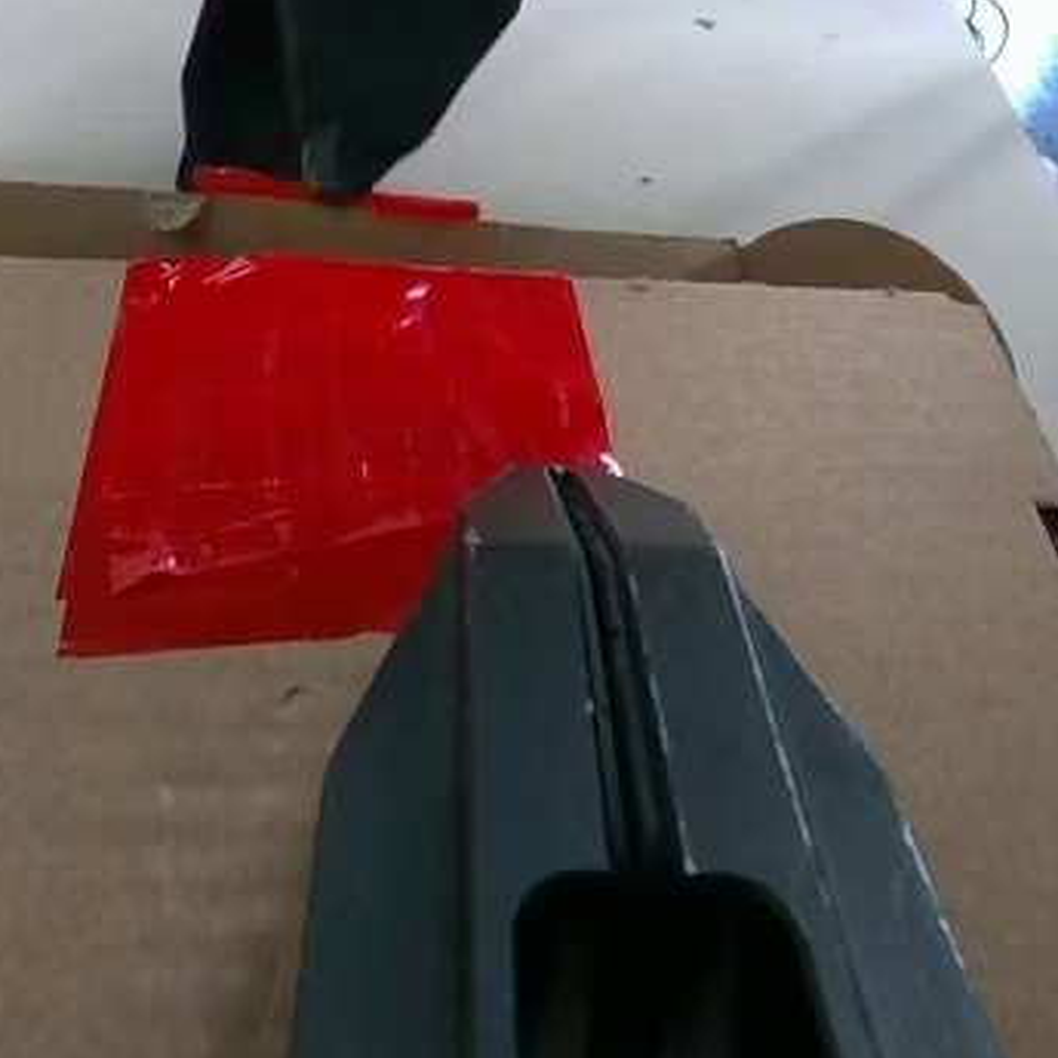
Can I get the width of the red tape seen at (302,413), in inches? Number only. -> 1.9
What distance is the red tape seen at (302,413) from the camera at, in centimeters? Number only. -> 11.4
